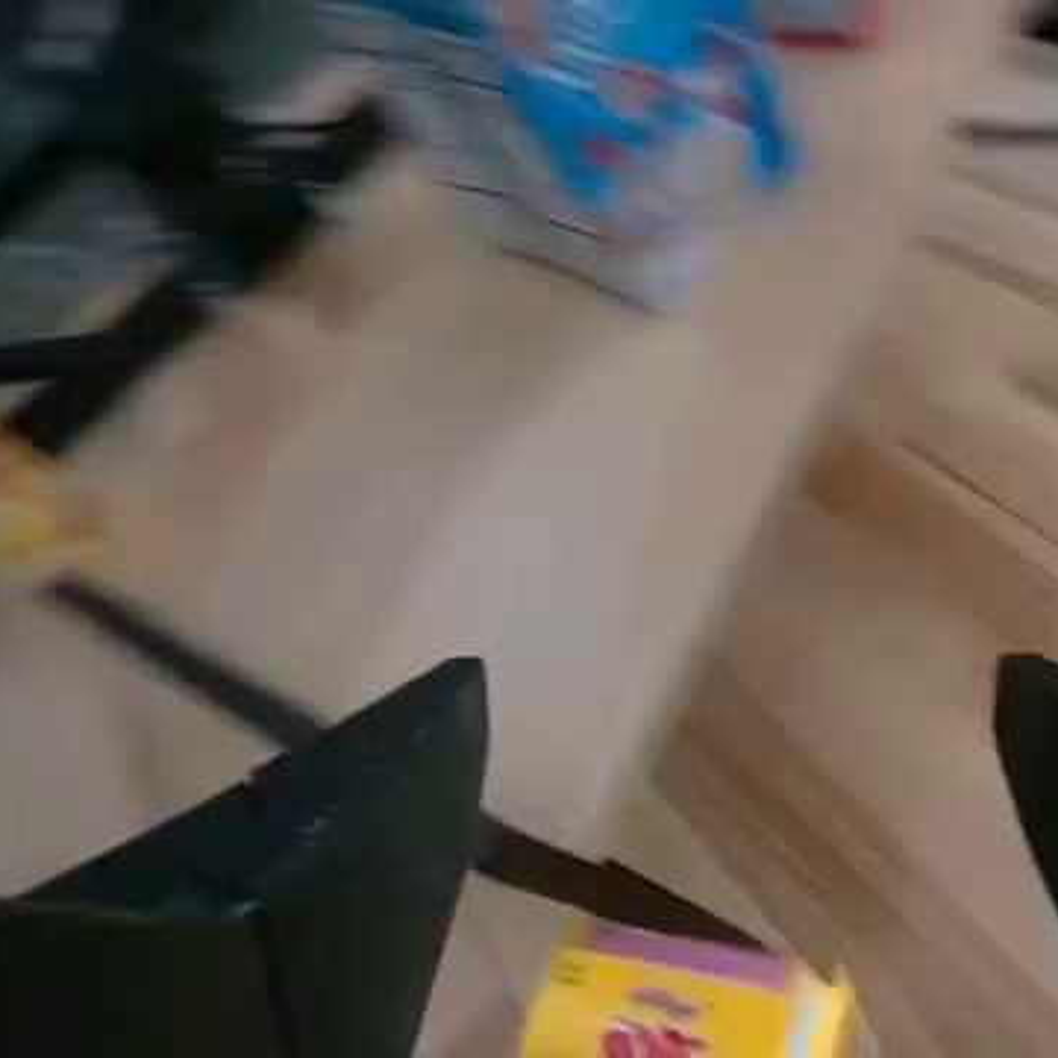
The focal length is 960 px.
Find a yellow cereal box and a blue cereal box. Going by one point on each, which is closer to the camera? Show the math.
Yellow cereal box: pixel (648, 997), depth ≈ 22.0 cm
Blue cereal box: pixel (589, 107), depth ≈ 26.5 cm
Comparison: 22.0 < 26.5
Answer: yellow cereal box
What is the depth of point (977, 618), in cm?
36.5
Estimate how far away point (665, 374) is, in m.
0.307
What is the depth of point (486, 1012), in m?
0.361
